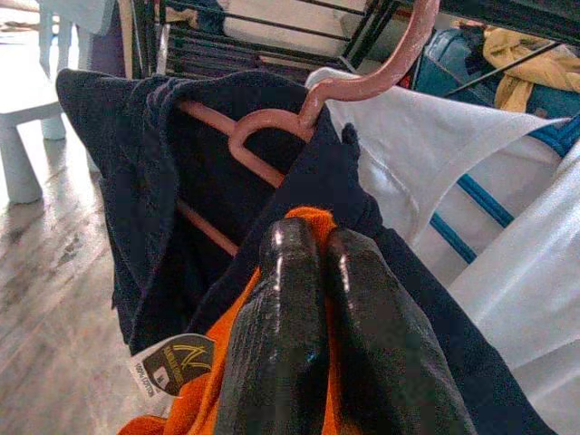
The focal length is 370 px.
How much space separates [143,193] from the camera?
232 mm

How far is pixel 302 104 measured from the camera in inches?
7.15

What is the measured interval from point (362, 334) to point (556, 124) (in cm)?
22.7

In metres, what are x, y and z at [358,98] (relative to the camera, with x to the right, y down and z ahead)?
(0.026, -0.048, 0.148)

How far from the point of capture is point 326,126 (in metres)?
0.162

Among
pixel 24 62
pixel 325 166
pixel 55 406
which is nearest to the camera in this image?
pixel 325 166

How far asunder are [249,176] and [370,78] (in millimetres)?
84

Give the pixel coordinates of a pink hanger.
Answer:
(362, 87)

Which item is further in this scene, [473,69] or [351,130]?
[473,69]

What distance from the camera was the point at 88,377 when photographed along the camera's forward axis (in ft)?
2.404

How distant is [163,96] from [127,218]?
9.4cm

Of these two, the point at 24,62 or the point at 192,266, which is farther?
the point at 24,62

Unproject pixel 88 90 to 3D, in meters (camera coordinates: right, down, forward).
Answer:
(-0.131, -0.082, 0.236)

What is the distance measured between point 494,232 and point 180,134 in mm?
219

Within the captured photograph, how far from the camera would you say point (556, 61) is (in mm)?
735

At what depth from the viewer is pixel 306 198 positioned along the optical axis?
167 mm

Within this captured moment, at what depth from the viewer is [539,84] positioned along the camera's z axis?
2.457 feet

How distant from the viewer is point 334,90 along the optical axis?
0.497 ft
